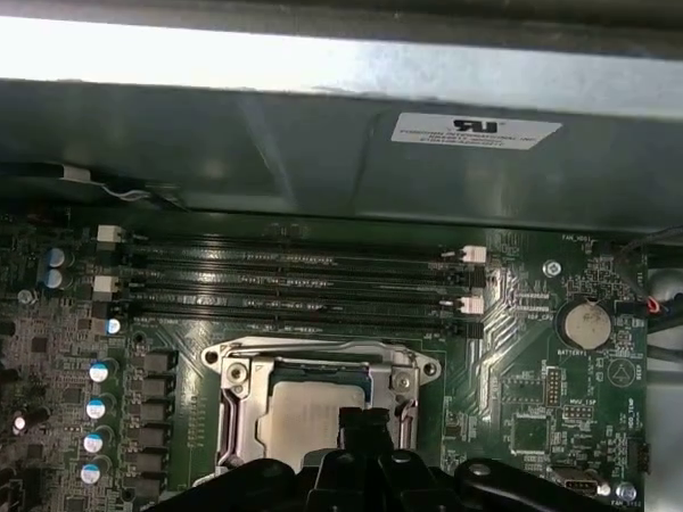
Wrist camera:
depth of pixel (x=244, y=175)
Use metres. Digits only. 0.145
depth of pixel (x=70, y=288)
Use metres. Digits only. 0.193
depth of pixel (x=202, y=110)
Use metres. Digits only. 0.092
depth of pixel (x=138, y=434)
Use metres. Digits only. 0.190
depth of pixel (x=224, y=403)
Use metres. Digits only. 0.187
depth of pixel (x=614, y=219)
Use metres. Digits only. 0.173
